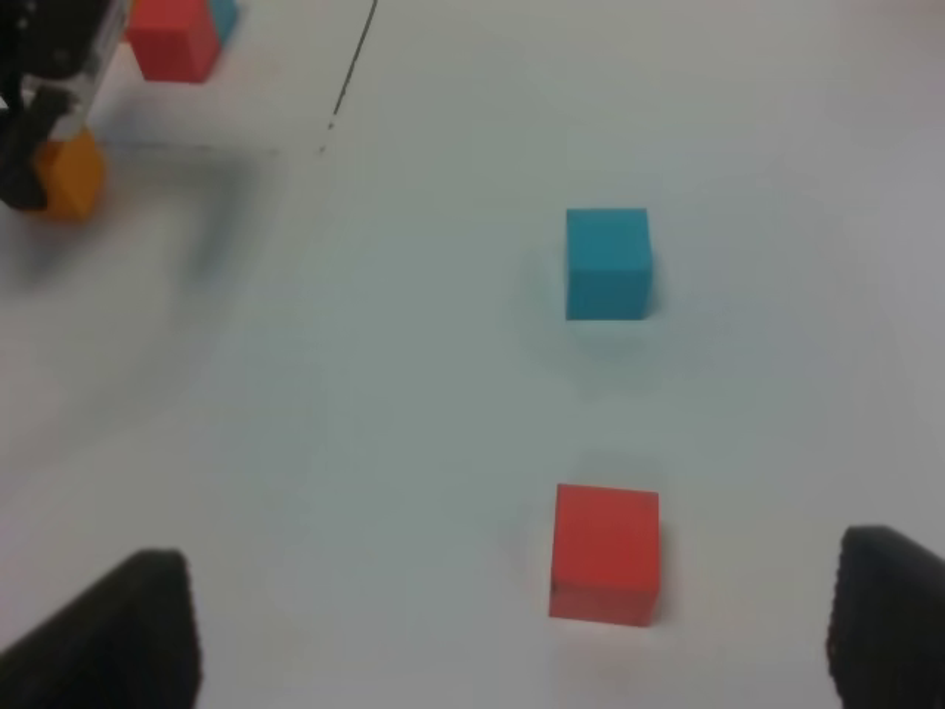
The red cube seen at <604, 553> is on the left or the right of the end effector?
right
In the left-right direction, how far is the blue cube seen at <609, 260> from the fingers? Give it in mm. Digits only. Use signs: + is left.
-70
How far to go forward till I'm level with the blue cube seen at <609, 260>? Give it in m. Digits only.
0.309
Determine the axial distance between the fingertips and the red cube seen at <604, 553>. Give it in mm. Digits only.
178
